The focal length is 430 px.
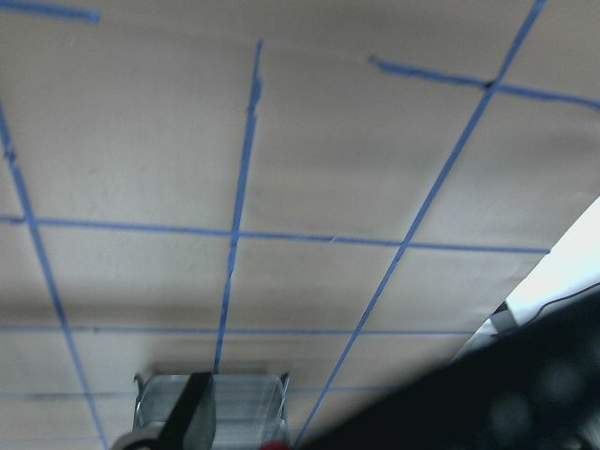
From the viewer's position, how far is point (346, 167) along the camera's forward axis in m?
0.503

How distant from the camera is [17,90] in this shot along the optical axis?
0.397m

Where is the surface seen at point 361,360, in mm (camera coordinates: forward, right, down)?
(865, 117, 266)

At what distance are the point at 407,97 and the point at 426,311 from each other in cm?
43.3

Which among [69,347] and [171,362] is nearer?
[69,347]

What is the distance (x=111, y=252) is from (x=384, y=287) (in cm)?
40.4

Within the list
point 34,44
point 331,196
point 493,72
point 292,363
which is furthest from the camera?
point 292,363

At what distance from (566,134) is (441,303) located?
345mm

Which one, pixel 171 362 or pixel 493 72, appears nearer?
pixel 493 72

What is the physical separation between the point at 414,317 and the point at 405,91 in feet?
1.482

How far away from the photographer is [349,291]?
2.252 feet

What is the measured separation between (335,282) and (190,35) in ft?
1.346

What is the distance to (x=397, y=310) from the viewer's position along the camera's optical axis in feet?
2.442

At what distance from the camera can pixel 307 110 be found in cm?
44.3

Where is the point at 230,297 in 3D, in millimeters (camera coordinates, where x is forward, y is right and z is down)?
(666, -111, 109)

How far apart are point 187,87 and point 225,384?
1.933 ft

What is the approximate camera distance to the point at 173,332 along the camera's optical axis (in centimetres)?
71.9

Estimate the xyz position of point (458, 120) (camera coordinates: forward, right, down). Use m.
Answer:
(0.471, 0.169, -0.115)

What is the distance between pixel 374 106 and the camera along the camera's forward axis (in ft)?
1.467

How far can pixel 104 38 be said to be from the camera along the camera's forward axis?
37.2 cm

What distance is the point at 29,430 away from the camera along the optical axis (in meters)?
0.941

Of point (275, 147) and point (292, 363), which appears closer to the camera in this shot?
point (275, 147)

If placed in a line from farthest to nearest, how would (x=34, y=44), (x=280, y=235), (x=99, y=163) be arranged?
(x=280, y=235) > (x=99, y=163) > (x=34, y=44)
